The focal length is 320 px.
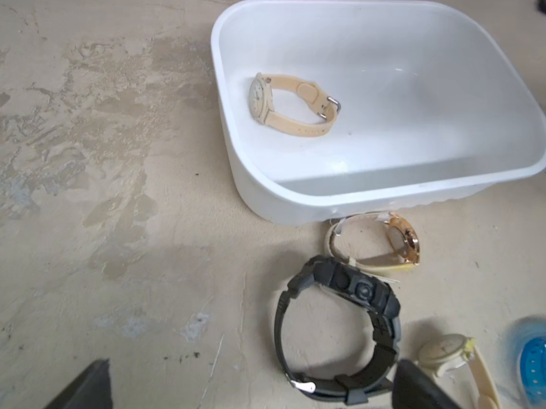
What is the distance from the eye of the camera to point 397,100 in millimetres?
312

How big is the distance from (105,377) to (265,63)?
25.4 cm

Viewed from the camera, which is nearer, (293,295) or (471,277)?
(293,295)

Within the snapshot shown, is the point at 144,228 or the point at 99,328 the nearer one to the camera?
the point at 99,328

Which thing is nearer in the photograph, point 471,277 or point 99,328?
point 99,328

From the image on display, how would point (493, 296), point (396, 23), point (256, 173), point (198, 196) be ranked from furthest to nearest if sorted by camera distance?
point (396, 23)
point (493, 296)
point (198, 196)
point (256, 173)

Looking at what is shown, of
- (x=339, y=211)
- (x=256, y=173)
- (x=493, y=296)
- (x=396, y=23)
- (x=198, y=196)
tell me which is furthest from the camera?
(x=396, y=23)

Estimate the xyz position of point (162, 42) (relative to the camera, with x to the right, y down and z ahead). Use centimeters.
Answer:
(-10.2, -13.9, 28.3)

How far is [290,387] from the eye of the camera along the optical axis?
199 millimetres

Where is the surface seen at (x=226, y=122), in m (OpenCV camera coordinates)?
(-0.028, -0.045, 0.187)

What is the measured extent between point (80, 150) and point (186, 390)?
0.551ft

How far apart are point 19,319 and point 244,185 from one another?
0.15 metres

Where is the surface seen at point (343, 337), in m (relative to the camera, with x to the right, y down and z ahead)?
(0.045, 0.081, 0.218)

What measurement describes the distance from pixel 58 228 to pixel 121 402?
106 millimetres

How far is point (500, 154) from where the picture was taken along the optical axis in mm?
272

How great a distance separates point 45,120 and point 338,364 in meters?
0.26

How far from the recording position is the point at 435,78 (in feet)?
1.06

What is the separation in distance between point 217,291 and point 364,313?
101mm

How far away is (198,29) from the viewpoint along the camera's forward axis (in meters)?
0.30

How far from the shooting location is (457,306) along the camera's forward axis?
0.25 metres

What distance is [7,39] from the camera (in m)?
0.25

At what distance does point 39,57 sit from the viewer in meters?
0.25

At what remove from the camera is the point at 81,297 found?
190 mm
